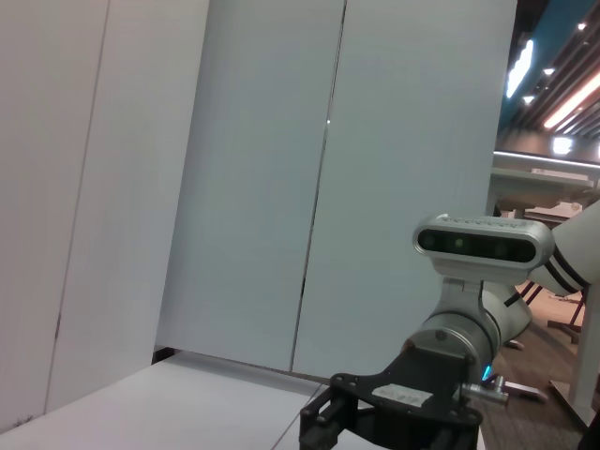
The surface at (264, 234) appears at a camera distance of 1.32 m.
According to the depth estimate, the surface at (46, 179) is 0.90 m from the camera.
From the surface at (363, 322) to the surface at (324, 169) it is 0.35 m.
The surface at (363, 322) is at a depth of 1.27 m.
